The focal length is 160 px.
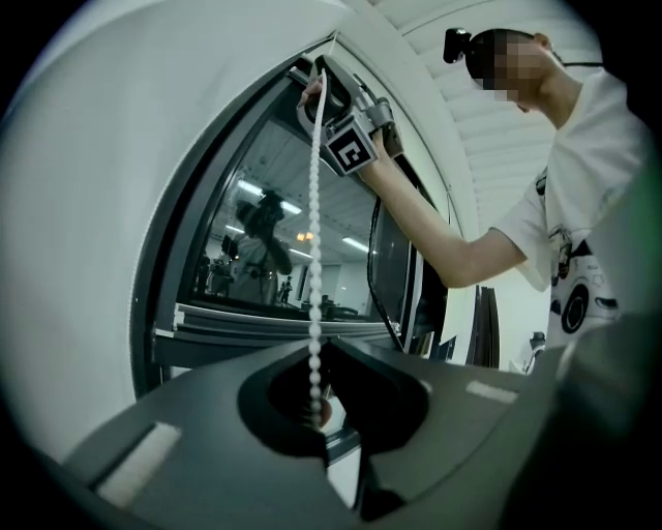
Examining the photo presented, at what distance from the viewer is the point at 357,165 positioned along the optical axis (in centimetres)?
18.3

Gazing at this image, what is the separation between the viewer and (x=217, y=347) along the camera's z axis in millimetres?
226

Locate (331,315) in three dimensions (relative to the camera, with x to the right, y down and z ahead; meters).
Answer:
(0.003, 0.139, 0.413)

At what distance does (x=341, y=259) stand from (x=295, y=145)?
0.349 meters

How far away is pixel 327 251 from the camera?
42.0 cm

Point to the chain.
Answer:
[316, 229]

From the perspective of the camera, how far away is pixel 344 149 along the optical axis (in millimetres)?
174

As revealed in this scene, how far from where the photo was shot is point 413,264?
26.25 inches

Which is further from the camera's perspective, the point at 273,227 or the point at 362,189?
the point at 362,189

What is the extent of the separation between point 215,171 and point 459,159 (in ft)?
5.818

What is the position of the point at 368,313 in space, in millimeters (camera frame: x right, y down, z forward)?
(131, 168, 514)

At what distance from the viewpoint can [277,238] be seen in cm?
32.8

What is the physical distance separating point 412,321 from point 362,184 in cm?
61.1

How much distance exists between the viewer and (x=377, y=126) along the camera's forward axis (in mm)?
169

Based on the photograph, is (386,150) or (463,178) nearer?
(386,150)

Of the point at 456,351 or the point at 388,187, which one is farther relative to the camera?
the point at 456,351

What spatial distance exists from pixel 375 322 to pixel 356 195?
0.451 meters

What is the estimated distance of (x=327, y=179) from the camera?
43.2 cm
